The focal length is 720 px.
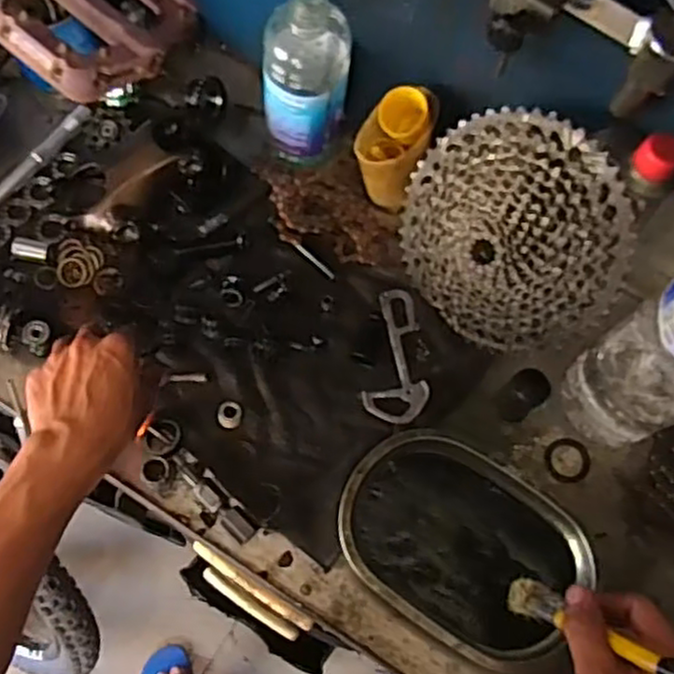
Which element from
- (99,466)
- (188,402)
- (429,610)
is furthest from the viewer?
(188,402)

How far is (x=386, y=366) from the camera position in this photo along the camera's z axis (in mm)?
661

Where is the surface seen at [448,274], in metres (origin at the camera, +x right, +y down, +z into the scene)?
(0.096, -0.048, 0.651)

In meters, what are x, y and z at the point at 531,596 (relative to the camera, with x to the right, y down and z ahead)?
(0.146, 0.199, 0.529)

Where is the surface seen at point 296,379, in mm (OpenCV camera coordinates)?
(-38, 43, 645)

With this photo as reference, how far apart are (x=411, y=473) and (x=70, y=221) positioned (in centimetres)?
38.2

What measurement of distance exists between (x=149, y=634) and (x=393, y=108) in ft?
3.500

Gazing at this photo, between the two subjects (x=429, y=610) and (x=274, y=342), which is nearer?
(x=429, y=610)

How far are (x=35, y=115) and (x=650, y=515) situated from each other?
2.294ft

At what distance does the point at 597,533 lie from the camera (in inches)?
24.95

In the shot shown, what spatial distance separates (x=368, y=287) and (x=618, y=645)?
1.214 ft

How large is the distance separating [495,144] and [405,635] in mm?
403

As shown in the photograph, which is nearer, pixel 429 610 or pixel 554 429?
pixel 429 610

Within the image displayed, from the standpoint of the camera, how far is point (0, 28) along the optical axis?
0.433 metres

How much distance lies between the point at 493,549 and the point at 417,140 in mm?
356

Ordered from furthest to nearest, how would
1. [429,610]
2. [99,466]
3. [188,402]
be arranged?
[188,402], [429,610], [99,466]

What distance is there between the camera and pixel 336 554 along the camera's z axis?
0.587 m

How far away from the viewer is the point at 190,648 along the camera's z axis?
1.281 metres

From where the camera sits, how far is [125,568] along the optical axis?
1.320m

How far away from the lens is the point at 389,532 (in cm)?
59.7

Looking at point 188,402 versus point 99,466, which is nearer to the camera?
point 99,466

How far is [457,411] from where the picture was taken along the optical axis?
0.658 meters

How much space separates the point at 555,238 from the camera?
588mm
